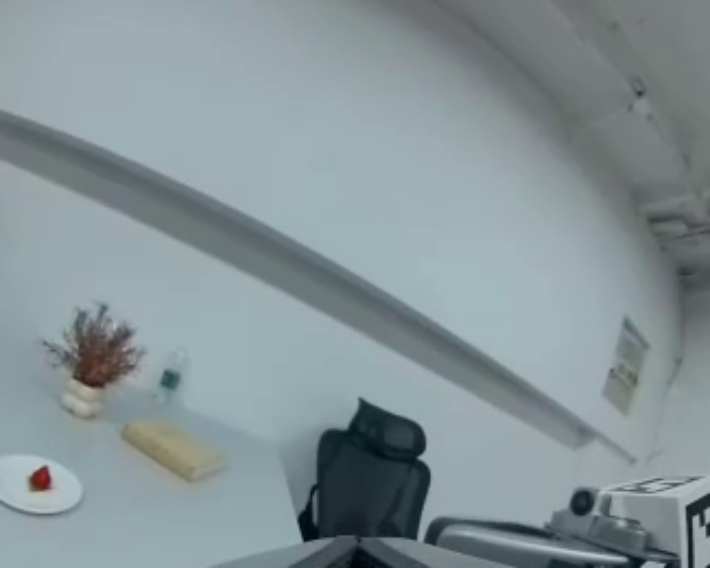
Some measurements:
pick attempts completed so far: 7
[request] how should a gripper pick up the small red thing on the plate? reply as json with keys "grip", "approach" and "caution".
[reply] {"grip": "light pinch on its sides", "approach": "from above", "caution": "don't squeeze hard or bump the plate"}
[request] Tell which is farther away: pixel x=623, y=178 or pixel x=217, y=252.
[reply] pixel x=623, y=178
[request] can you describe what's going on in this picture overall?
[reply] it's a tilted view of a room with pale walls and a light table at the lower left, holding a plate with a small red item, a vase of dried reddish stems, a bottle and a yellowish block-like object. a black office chair with a headrest sits by the table, with some grey equipment and a box with black and white markings to the right. a long grey ledge runs across the wall and a poster hangs further along.
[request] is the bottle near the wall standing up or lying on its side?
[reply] standing upright
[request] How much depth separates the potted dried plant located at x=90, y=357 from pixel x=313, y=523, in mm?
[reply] 227
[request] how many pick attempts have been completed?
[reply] 7 pick attempts
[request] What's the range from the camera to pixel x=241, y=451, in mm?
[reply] 918
